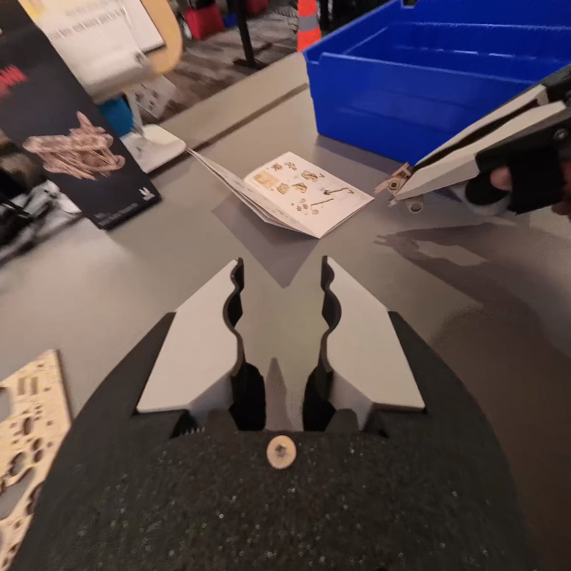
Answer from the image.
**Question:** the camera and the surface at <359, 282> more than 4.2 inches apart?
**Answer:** yep

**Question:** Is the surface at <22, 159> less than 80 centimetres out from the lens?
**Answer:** nope

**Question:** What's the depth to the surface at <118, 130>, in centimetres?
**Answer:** 134.8 centimetres

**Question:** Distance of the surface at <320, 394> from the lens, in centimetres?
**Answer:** 17.6 centimetres

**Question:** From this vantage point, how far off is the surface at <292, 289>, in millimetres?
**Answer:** 242 millimetres

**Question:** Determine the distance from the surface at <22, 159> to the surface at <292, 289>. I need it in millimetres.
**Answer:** 2963 millimetres

